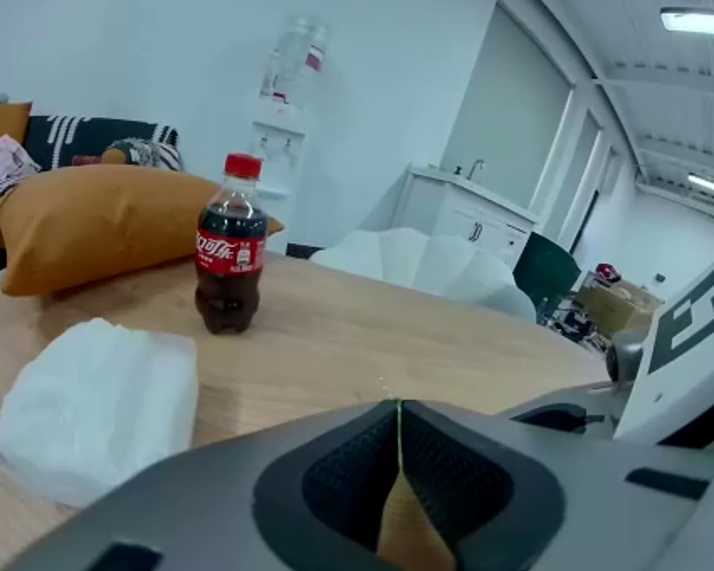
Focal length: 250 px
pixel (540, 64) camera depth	152cm
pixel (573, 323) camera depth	175cm
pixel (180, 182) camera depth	29cm
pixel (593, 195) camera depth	275cm
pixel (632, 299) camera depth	177cm
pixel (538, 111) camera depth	178cm
